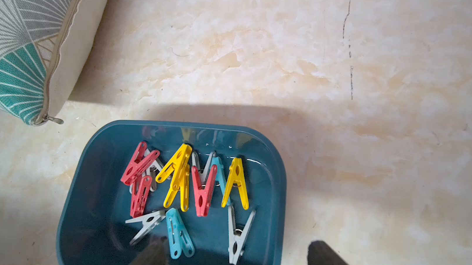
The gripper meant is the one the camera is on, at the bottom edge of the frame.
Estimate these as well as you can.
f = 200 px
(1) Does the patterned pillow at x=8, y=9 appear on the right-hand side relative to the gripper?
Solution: no
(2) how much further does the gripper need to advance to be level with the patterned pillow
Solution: Moving straight along its axis, the tool tip reaches the level of the patterned pillow after 8.9 in.
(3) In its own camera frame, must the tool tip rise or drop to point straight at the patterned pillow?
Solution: The gripper, to aim squarely at the patterned pillow, must move in the image up.
